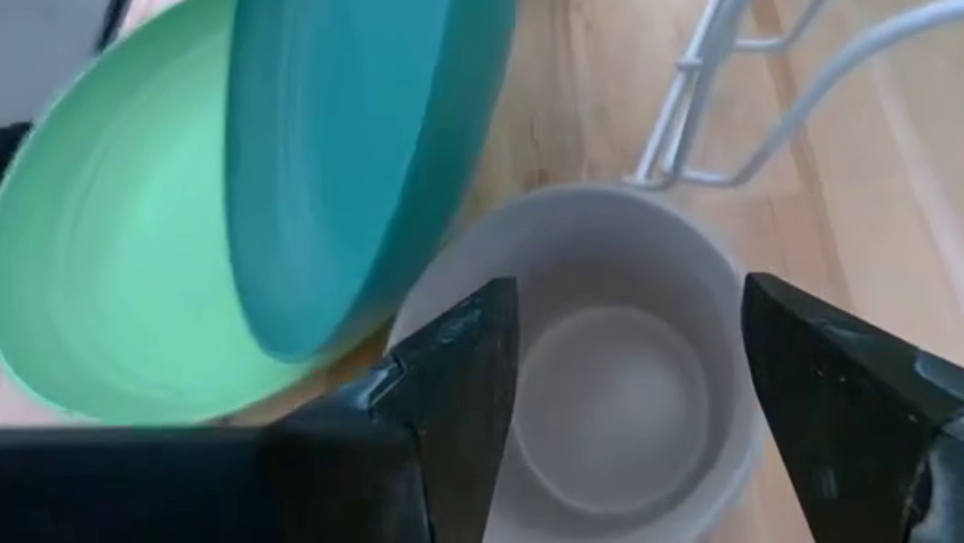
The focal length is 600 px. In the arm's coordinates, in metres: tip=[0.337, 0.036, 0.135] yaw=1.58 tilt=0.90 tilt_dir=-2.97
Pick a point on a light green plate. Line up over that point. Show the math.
Light green plate: at (113, 249)
Where the gripper would land: (673, 438)
Error right in the image ≈ -0.284 m
Error up in the image ≈ 0.099 m
Image right, in the arm's axes = (cos(yaw), sin(yaw)) = (cos(1.58), sin(1.58)) = (-0.009, 1.000)
Image up, in the arm's axes = (-sin(yaw), cos(yaw)) = (-1.000, -0.009)
Move = error right × image right + error up × image up = -0.284 × (-0.009, 1.000) + 0.099 × (-1.000, -0.009) = (-0.096, -0.285) m
Target = tip + move = (0.337, 0.036) + (-0.096, -0.285) = (0.241, -0.249) m
Length of the move = √((-0.096)² + (-0.285)²) = 0.301 m
Lined up before moving (within 0.02 m)? 0.301 ≥ 0.02, so no
